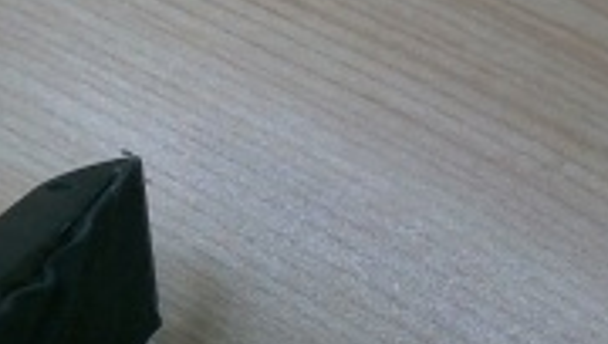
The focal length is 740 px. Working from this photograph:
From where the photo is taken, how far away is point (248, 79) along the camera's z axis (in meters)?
0.12

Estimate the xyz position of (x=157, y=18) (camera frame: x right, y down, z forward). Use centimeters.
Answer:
(-2.4, -2.6, 12.8)

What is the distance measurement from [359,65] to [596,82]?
3.8 cm

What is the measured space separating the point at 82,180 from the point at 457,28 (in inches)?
2.52

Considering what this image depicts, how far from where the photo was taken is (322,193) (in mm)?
112

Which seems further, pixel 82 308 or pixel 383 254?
pixel 383 254

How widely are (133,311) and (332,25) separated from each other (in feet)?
0.19

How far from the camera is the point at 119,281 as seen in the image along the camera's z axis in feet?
0.28

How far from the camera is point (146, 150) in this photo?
120 millimetres

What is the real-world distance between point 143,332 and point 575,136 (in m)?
0.07

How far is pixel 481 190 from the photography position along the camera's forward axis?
4.24 inches

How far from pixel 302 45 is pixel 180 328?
48mm

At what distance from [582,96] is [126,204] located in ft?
0.23

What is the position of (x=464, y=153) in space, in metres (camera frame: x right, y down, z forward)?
(0.025, -0.003, 0.110)

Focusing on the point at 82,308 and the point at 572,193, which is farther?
the point at 572,193

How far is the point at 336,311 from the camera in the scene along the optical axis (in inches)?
4.15

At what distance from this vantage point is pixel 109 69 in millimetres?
126

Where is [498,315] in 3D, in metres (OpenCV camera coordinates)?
(0.027, 0.020, 0.101)

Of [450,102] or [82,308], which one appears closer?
[82,308]

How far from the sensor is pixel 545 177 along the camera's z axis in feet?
0.35

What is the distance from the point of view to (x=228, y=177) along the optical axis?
0.379ft
